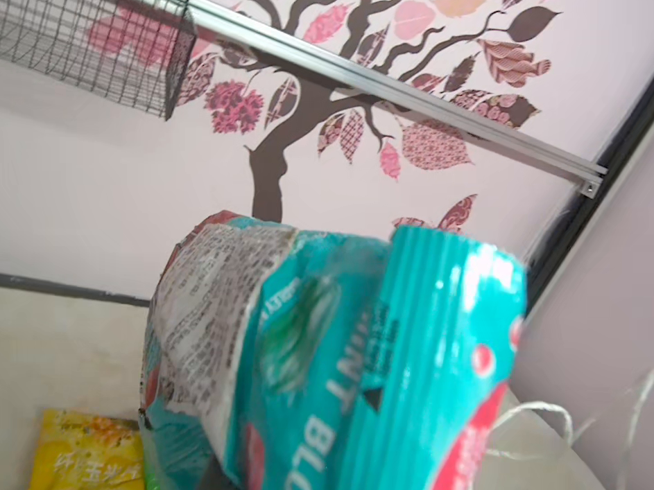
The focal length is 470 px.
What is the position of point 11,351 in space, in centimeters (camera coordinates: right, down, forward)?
(-37.3, 11.3, 55.8)

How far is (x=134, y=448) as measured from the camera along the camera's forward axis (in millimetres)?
508

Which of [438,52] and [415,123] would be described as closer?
[438,52]

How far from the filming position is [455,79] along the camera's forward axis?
0.735 m

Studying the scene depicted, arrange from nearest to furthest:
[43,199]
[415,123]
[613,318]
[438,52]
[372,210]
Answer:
[43,199], [438,52], [415,123], [372,210], [613,318]

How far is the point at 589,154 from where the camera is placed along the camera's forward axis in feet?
3.022

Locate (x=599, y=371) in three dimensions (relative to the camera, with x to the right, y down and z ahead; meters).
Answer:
(0.497, 0.206, 0.923)

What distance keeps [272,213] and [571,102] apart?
0.573 meters

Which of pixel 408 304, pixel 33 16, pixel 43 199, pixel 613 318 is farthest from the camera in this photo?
pixel 613 318

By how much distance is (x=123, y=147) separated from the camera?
0.619 meters

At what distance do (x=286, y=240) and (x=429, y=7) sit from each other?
0.673m

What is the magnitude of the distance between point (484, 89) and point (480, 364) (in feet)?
2.590

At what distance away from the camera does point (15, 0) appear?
46.6 cm

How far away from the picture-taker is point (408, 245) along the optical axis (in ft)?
0.203

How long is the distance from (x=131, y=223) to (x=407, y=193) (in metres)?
0.468

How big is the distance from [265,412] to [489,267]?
0.119ft

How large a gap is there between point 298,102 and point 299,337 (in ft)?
2.104

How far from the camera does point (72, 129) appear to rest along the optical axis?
58.2 centimetres

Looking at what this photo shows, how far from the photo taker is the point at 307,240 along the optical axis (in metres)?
0.085

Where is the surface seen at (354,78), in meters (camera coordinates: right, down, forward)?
(0.039, -0.224, 0.639)

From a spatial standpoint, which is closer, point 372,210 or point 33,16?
point 33,16

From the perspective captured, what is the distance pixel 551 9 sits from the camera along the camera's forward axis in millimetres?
719

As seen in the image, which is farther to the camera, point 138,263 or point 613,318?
point 613,318
